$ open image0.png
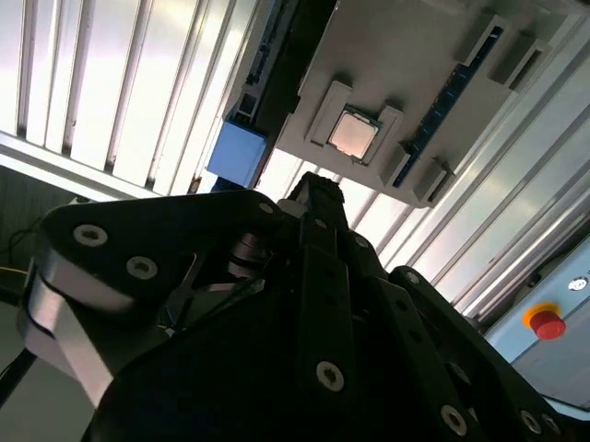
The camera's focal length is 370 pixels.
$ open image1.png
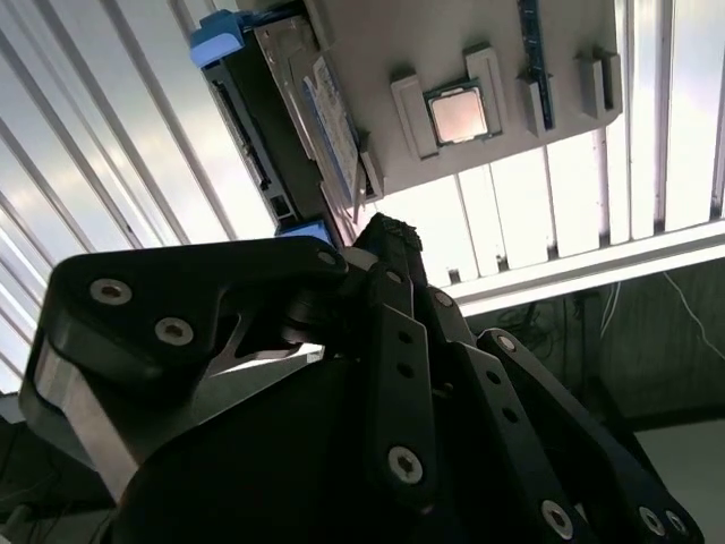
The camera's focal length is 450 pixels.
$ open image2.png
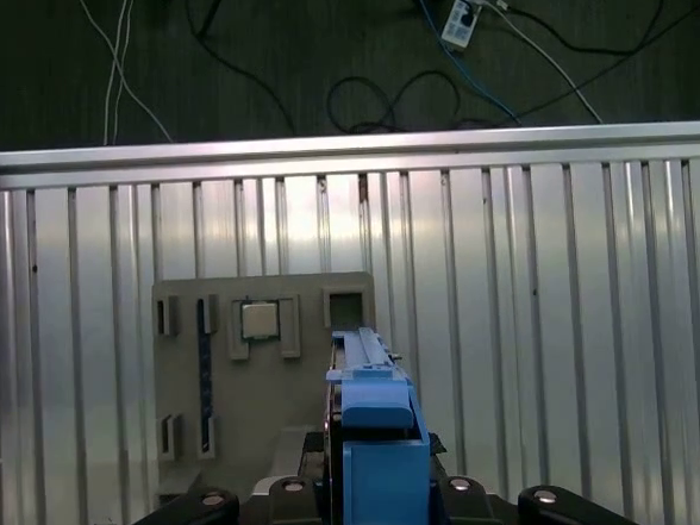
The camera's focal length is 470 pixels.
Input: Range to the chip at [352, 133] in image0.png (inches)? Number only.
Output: 12.0
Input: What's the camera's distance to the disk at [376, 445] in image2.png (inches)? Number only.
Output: 4.4
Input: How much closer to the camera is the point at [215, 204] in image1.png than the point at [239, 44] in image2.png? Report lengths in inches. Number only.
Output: 38.0
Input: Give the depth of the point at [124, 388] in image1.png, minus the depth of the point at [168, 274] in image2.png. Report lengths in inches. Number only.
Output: -14.8
